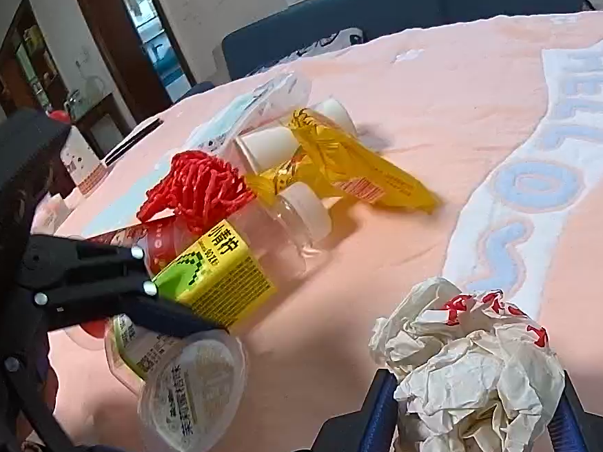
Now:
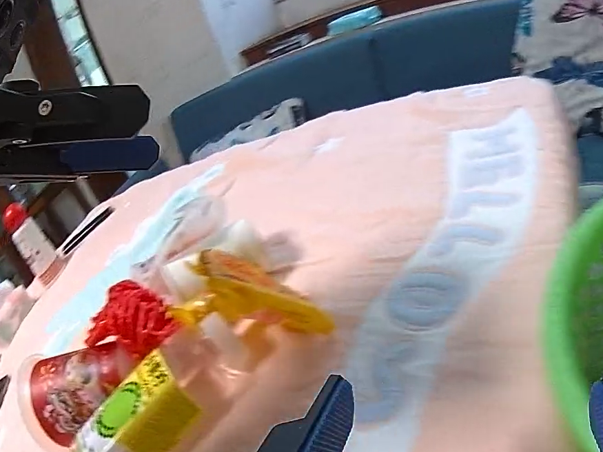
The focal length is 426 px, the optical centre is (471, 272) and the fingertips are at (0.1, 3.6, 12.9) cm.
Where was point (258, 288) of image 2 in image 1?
[362, 150]
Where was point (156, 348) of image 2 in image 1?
[224, 220]
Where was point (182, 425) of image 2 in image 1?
[247, 300]
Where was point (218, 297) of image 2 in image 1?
[307, 162]
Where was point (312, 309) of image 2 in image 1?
[416, 180]
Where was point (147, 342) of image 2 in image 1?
[213, 213]
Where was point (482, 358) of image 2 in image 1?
out of view
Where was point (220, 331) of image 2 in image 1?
[304, 201]
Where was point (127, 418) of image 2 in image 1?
[183, 289]
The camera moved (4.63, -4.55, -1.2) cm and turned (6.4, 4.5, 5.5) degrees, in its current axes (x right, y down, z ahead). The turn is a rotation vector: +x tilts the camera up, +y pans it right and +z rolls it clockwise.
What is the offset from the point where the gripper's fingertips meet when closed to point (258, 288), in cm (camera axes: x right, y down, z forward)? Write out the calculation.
In image 1: (362, 150)
Lens distortion: too large to triangulate
Depth by eye ≈ 23.4 cm
Right of the camera ≈ -12.9 cm
Down from the camera ≈ 1.0 cm
Offset = (right, down, depth) - fingertips = (-12.9, 1.0, 23.4) - (0.1, 3.6, 12.9) = (-13.0, -2.6, 10.5) cm
Between the fingers? no
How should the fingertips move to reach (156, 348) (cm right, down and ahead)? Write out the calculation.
In image 1: (224, 220)
Lens distortion: too large to triangulate
Depth by eye ≈ 23.3 cm
Right of the camera ≈ -22.0 cm
Down from the camera ≈ 5.3 cm
Offset = (right, down, depth) - fingertips = (-22.0, 5.3, 23.3) - (0.1, 3.6, 12.9) = (-22.1, 1.7, 10.4) cm
Between the fingers? no
